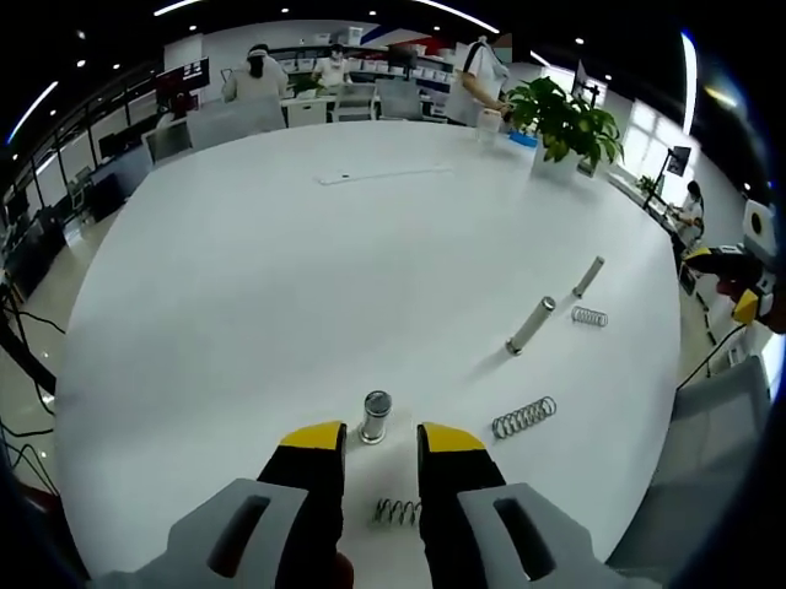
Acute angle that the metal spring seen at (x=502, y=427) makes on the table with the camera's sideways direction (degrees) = 15°
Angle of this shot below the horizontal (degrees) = 46°
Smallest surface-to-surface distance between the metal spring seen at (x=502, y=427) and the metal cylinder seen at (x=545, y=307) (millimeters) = 44 mm
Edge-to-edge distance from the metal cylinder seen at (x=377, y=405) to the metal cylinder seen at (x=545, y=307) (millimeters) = 119 mm
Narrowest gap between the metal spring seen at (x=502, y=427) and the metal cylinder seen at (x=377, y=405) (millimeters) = 72 mm
